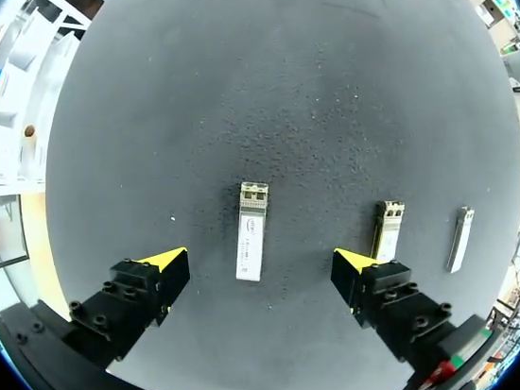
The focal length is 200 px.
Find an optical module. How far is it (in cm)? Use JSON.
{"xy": [251, 232], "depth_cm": 10.5}
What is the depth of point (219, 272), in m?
0.11
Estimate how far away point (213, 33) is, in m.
0.11
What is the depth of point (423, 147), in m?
0.10
